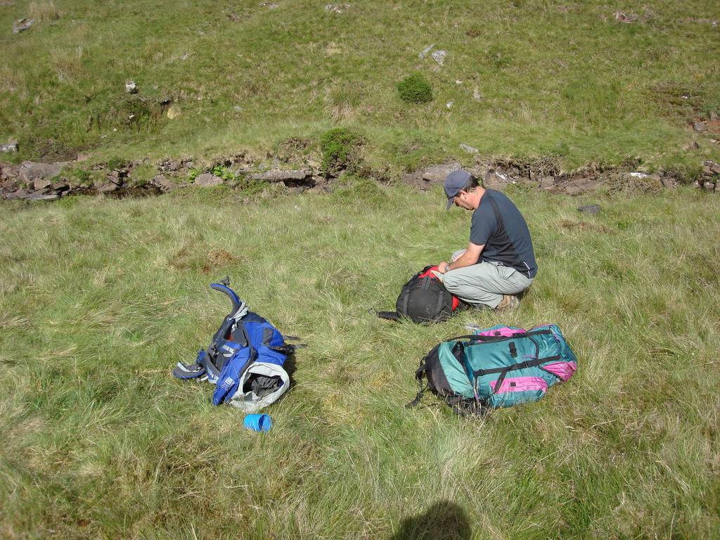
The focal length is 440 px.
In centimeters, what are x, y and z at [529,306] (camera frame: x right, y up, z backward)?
(174, -38, -449)

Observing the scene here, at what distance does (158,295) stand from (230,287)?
0.79 m

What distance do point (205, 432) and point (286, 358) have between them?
2.90ft

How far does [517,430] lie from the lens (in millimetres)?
2803

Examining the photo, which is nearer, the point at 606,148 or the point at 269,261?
the point at 269,261

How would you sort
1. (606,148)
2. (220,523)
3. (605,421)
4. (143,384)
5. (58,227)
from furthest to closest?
(606,148)
(58,227)
(143,384)
(605,421)
(220,523)

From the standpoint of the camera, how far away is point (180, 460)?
2531mm

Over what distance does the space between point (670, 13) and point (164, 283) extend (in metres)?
23.0

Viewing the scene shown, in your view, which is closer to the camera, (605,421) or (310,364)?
(605,421)

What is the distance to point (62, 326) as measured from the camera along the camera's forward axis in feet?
13.4

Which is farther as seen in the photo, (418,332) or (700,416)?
(418,332)

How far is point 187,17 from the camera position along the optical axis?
19844mm

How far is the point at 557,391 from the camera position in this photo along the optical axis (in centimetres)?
309

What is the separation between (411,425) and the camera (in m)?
2.93

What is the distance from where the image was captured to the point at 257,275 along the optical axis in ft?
18.0

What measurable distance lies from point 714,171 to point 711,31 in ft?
33.3

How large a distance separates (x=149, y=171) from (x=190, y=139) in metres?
2.07

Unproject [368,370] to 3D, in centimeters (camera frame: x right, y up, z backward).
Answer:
(7, -82, -356)

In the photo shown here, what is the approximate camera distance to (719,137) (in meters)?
12.4

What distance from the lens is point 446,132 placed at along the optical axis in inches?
523

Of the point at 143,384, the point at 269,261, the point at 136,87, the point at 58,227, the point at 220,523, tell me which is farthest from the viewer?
the point at 136,87

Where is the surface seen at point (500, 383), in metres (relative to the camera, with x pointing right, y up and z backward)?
(0.98, -0.79, -3.03)

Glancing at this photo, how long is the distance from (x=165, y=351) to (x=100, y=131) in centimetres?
1406
